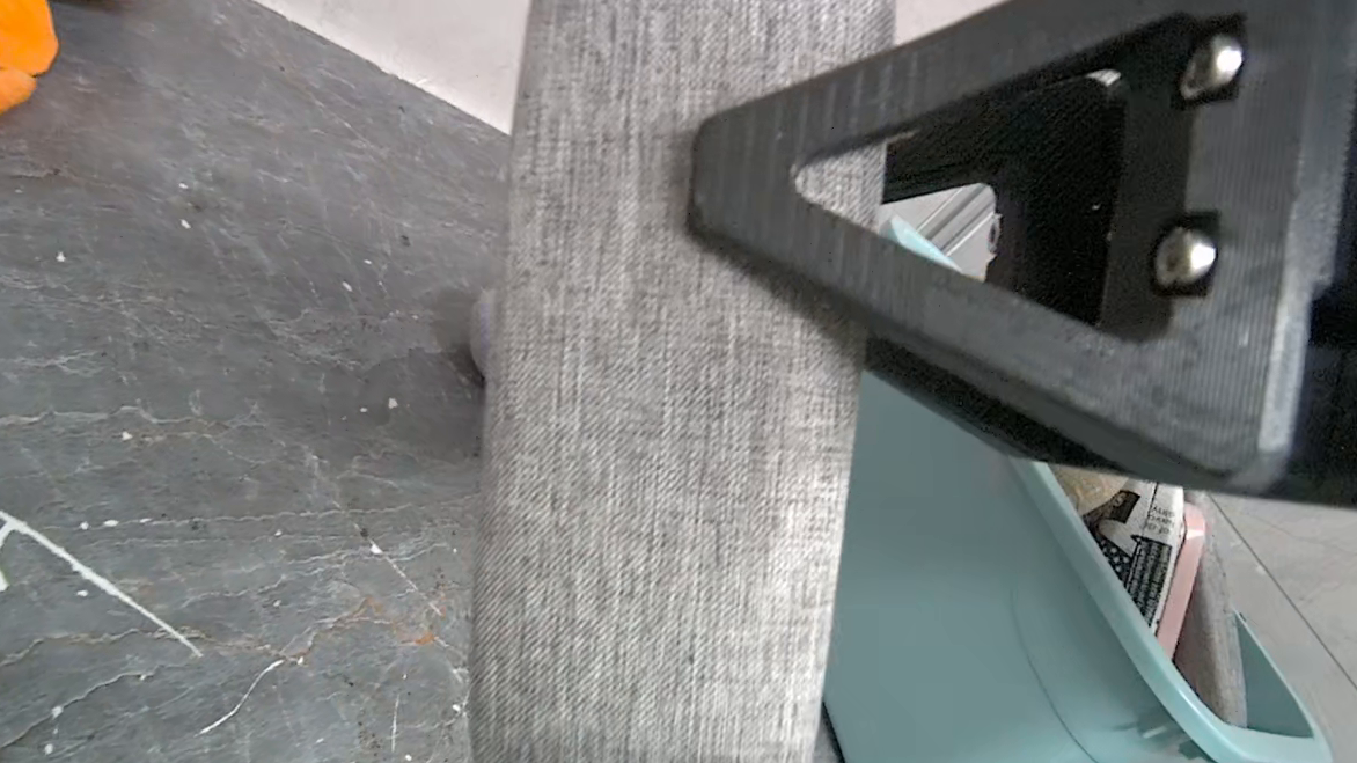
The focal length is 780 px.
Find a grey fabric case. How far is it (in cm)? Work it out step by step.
Location: (657, 397)
Edges: (474, 344), (858, 383)
Size in the image = sqrt((858 - 474)^2 + (383 - 344)^2) = 386 px
Actual size ≈ 6.0 cm
Depth = focal length * actual size / size in the image = 780 * 6.0 / 386 = 12.1 cm
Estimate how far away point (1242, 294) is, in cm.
8.5
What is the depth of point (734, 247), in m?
0.112
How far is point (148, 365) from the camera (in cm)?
29.7
